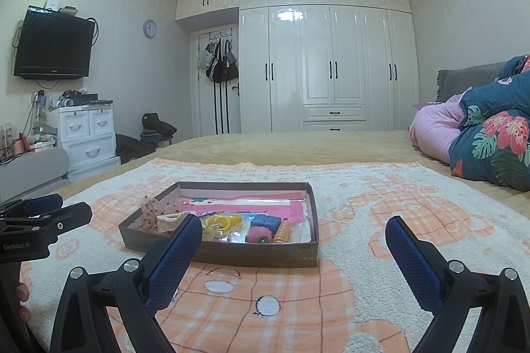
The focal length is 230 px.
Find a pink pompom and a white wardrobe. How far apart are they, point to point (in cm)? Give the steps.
Pink pompom: at (259, 234), depth ≈ 28.7 cm
White wardrobe: at (326, 67), depth ≈ 267.1 cm
Offset in the image plane ≈ 127.7 cm
Depth offset = 267.1 - 28.7 = 238.4 cm
Distance = √(offset in the image plane² + depth offset²) = √(127.7² + 238.4²) = 270.4 cm
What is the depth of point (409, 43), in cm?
252.1
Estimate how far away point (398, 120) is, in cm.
274.0
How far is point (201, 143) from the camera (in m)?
1.367
